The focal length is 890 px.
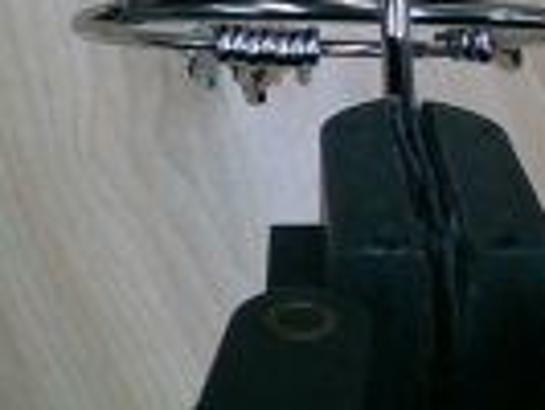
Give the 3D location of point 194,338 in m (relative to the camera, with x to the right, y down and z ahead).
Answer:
(-0.029, 0.050, 0.346)

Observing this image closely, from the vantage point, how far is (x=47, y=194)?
331mm

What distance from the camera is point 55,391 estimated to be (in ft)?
1.112

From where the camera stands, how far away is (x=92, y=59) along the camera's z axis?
32.9cm

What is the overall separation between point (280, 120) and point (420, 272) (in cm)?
26.6

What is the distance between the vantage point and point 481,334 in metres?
0.080

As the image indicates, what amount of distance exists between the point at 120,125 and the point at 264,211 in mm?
63

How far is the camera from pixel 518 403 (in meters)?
0.081

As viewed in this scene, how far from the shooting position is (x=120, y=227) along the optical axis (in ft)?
1.106

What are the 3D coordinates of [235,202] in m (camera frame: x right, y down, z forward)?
(-0.013, -0.001, 0.343)

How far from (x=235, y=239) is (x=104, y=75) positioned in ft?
0.259

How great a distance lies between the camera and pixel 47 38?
0.326 meters

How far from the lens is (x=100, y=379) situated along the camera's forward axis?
342 millimetres

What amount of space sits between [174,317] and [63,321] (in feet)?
0.132
